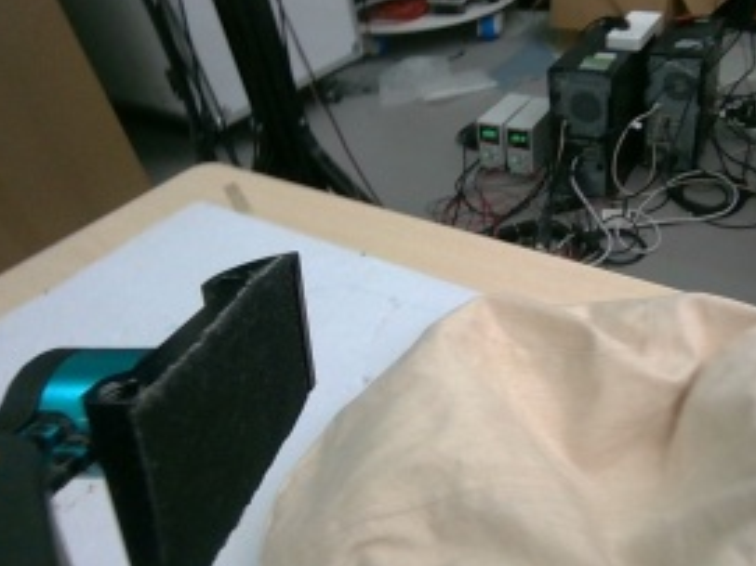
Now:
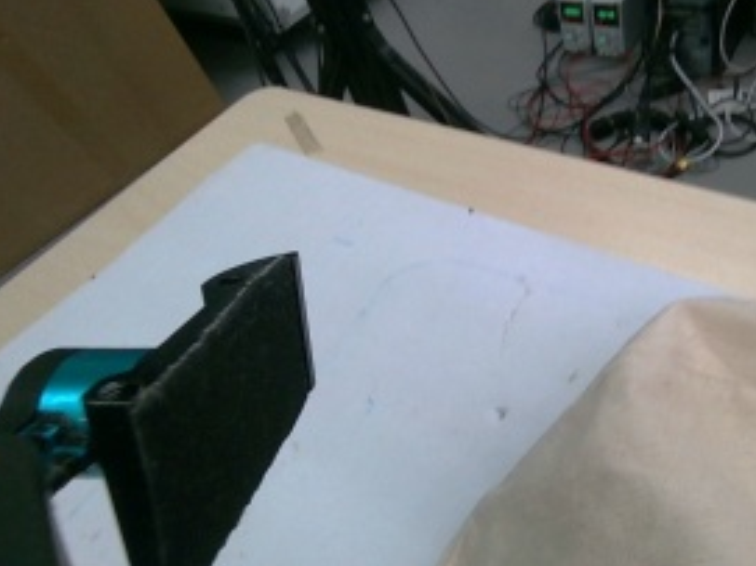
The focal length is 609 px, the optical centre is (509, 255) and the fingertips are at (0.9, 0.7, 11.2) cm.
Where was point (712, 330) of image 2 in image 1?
[503, 314]
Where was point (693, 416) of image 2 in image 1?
[480, 360]
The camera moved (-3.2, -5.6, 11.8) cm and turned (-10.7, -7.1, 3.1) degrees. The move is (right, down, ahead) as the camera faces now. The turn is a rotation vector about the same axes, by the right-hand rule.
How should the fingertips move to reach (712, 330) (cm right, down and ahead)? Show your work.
Same point in image 1: (503, 314)
Lens distortion: small
With the camera's turn undone = (503, 314) rotated by (10.7, 7.1, -3.1) degrees = (579, 198)
Shift in x = 579 - 712 = -133 px
Pixels from centre = 579 - 509 = 70 px
Depth = (focal length * move right - pixels from centre * move ahead) / shift = (609 * (-3.2) - 70 * 11.8) / (-133) = (-1948.8 - 826) / (-133) = -2774.8 / (-133) = 20.9 cm
Right of the camera = (x - centre x) * depth / focal length = (712 - 509) * 20.9 / 609 = 7.0 cm
Down from the camera = (y - centre y) * depth / focal length = (330 - 255) * 20.9 / 609 = 2.6 cm
Offset = (right, down, depth) - fingertips = (7.0, 2.6, 20.9) - (0.9, 0.7, 11.2) = (6.1, 1.9, 9.7) cm
If I closed now, would that point be between the fingertips? no
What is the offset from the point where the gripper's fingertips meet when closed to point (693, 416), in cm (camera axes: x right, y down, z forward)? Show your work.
Same point in image 1: (480, 360)
Lens distortion: small
With the camera's turn undone = (480, 360) rotated by (10.7, 7.1, -3.1) degrees = (558, 245)
Shift in y = 245 - 416 = -171 px
Pixels from centre = 245 - 255 = -10 px
Depth = (focal length * move down - pixels from centre * move ahead) / shift = (609 * (-5.6) - (-10) * 11.8) / (-171) = (-3410.4 - (-118)) / (-171) = -3292.4 / (-171) = 19.3 cm
Right of the camera = (x - centre x) * depth / focal length = (693 - 509) * 19.3 / 609 = 5.8 cm
Down from the camera = (y - centre y) * depth / focal length = (416 - 255) * 19.3 / 609 = 5.1 cm
Offset = (right, down, depth) - fingertips = (5.8, 5.1, 19.3) - (0.9, 0.7, 11.2) = (4.9, 4.4, 8.1) cm
If I closed now, would that point be between the fingertips? no
